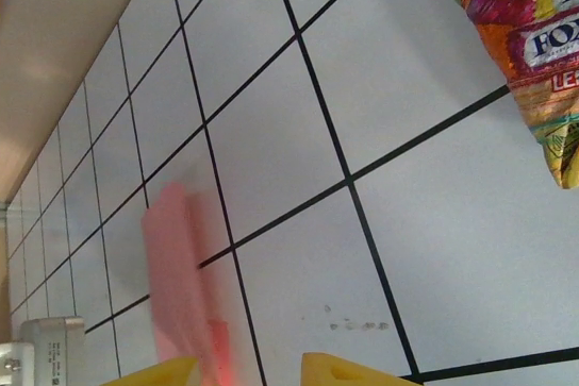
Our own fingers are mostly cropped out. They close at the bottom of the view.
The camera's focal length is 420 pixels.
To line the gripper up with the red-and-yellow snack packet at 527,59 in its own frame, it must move 2.3 inches up.
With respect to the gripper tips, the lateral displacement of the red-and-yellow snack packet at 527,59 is 3.7 inches to the right.
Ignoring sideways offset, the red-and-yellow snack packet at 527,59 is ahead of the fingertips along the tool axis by 3.3 inches.
